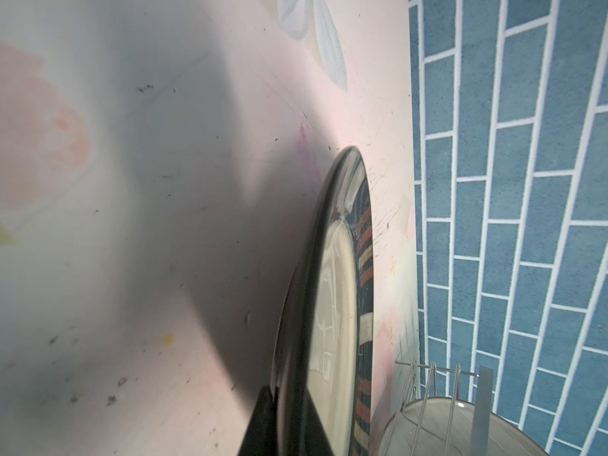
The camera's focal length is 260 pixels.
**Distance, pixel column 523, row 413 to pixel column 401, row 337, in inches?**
12.5 inches

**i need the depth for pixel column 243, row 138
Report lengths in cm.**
13.2 centimeters

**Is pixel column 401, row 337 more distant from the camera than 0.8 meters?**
no

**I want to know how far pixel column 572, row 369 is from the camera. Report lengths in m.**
0.424 meters

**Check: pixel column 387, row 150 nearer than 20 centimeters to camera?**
no

